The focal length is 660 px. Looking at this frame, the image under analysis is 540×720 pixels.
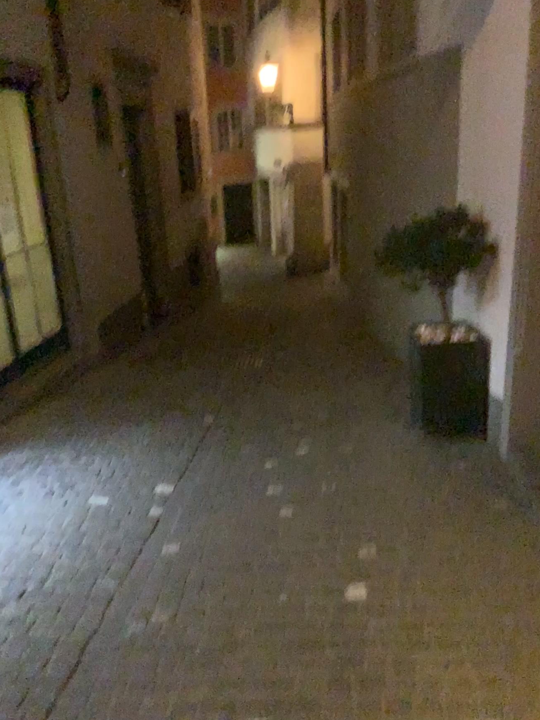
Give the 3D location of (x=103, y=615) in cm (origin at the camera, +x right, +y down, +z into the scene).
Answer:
(-69, 106, 275)

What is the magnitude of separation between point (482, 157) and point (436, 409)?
5.29ft

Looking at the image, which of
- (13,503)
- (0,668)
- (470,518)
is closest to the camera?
(0,668)

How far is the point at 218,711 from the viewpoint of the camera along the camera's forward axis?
216 cm

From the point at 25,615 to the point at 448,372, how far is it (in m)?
2.85

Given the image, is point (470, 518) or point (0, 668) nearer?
point (0, 668)

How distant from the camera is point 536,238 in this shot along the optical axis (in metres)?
3.42

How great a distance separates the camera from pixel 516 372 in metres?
3.63

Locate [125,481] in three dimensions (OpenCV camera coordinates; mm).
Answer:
(-871, 728, 3980)

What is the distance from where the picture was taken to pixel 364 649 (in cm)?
242

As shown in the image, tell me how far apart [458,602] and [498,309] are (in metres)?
1.67

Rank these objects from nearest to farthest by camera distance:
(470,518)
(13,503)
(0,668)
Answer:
(0,668), (470,518), (13,503)

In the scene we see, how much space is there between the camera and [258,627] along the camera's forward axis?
8.48 feet

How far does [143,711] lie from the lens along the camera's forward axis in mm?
2177

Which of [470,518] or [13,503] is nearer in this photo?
[470,518]

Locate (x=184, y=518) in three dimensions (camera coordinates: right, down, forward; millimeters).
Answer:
(-475, 877, 3666)

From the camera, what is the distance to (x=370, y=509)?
3.66 meters

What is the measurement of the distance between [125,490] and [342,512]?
1.28m

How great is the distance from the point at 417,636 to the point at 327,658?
1.21 ft

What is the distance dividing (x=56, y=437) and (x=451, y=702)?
10.8 ft

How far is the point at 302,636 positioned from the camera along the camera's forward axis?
2.51 meters

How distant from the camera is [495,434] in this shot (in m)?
3.85
